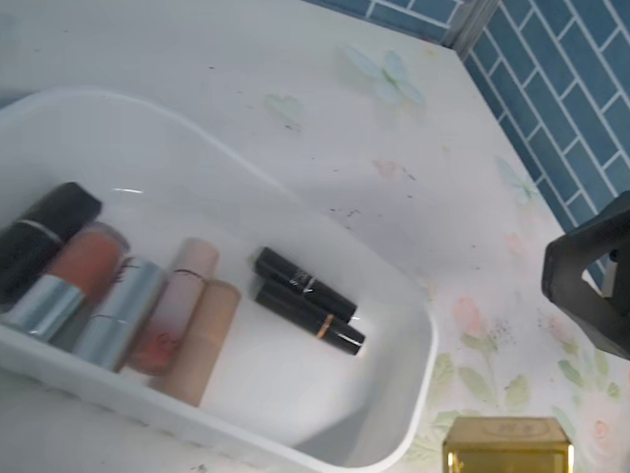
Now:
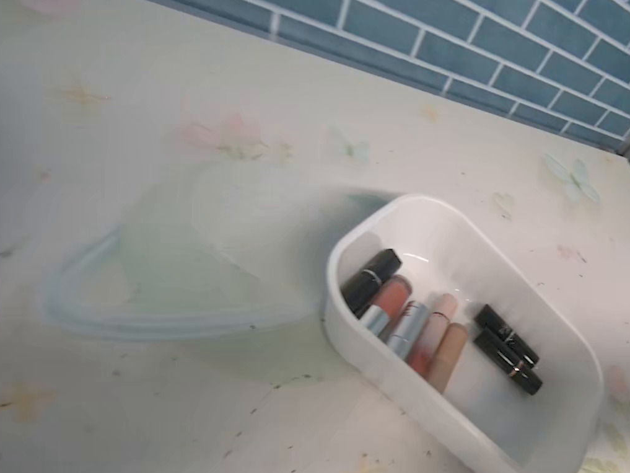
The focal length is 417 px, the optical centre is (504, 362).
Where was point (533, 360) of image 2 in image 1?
[348, 311]
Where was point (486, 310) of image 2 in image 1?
[267, 255]
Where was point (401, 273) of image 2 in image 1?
[103, 218]
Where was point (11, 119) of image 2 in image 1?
out of view
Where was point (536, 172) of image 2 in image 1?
[332, 66]
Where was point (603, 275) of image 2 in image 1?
[440, 194]
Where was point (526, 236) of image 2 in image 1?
[326, 152]
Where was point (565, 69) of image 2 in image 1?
out of view
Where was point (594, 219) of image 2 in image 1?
[422, 126]
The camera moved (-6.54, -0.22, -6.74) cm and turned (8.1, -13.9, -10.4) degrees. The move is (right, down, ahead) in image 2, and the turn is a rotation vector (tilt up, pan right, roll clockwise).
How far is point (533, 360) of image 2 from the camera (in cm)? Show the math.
Match in image 1: (348, 311)
Lens distortion: small
Without the rotation = (348, 311) rotated by (-8.1, 13.9, 10.4) degrees = (462, 355)
Parallax in x = 462 - 533 = -71 px
Pixels from centre = 462 - 504 = -42 px
Depth = (focal length * move right - pixels from centre * move ahead) / parallax = (417 * (-6.54) - (-42) * (-6.74)) / (-71) = (-2727.18 - 283.08) / (-71) = -3010.26 / (-71) = 42.4 cm
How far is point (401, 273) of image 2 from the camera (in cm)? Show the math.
Match in image 1: (103, 218)
Lens distortion: small, but non-square pixels can throw off triangulation
Depth by eye ~ 38.2 cm
